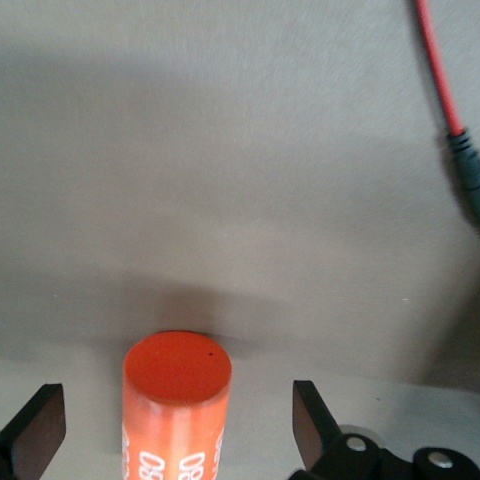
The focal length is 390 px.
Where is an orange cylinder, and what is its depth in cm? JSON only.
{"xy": [177, 401], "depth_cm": 14.6}
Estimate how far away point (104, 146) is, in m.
0.144
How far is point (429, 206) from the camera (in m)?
0.162
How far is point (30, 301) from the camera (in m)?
0.170
